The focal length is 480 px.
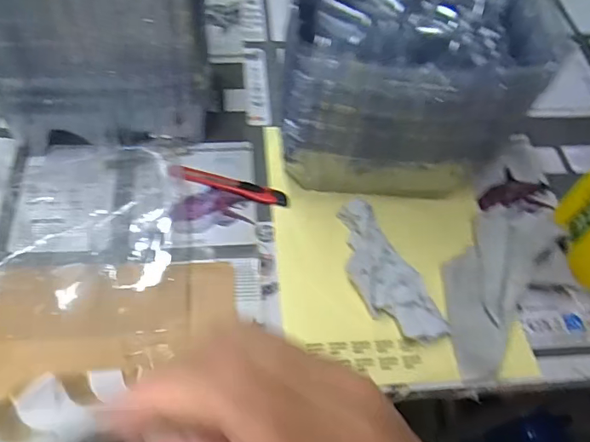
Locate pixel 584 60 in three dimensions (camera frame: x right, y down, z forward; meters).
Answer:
(0.364, -0.200, 0.649)

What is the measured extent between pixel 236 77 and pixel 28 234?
11.58 inches

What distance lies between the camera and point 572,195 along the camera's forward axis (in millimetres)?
451

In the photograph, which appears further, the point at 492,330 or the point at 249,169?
the point at 249,169

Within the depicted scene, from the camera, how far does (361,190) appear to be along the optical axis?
1.560 ft

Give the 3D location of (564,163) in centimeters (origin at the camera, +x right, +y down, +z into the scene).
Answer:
(28.6, -5.9, 53.8)

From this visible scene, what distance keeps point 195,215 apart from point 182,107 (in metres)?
0.102

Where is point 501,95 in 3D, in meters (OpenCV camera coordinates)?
(0.162, -0.097, 0.398)

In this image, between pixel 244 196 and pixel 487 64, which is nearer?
pixel 487 64

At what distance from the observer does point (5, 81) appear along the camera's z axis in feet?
1.343

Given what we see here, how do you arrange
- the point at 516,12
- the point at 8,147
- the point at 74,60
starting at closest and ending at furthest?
the point at 74,60 < the point at 516,12 < the point at 8,147

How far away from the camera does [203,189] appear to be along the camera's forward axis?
1.564ft

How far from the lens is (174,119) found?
0.471 m

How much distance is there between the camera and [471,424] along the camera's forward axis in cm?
96.2

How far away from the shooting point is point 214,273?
425 mm

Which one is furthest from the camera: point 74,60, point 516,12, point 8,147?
point 8,147

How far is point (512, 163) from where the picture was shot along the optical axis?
21.09 inches

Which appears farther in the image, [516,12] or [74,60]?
[516,12]

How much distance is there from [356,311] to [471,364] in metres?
0.102

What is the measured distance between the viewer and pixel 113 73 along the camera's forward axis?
0.404 meters

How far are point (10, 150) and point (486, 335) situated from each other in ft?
1.597

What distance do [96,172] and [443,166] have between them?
33.4 cm

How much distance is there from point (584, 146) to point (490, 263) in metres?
0.218
